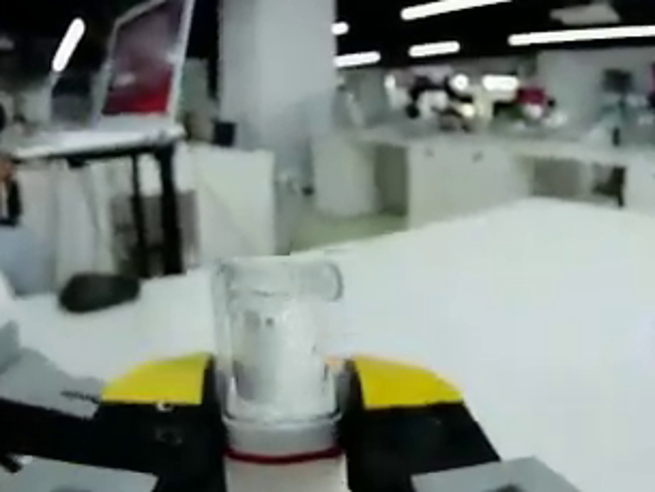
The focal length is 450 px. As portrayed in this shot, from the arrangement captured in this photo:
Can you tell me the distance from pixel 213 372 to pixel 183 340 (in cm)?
33.2

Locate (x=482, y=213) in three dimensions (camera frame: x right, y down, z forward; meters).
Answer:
(0.326, -0.059, 0.924)

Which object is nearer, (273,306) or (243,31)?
(273,306)

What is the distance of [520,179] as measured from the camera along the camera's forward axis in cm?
262.8

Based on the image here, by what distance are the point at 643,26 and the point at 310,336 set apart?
5.404 metres

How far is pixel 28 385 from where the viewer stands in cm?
14.2

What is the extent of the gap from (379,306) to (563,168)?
2994 mm

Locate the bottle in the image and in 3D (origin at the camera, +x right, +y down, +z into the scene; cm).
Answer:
(280,422), at (-1.0, 3.9, 9.6)

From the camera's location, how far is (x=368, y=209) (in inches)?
155.06

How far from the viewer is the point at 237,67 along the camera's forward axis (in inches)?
169.21

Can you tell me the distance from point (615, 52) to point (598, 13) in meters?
0.467

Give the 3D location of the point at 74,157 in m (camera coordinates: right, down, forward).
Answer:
(-0.362, -0.115, 0.573)

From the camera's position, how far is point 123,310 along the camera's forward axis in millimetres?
461

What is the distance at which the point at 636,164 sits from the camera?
6.182 ft

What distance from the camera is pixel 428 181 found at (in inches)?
117.15

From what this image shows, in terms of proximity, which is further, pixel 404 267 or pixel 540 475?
pixel 404 267

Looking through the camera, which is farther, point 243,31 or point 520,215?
point 243,31

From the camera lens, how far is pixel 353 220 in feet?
12.448
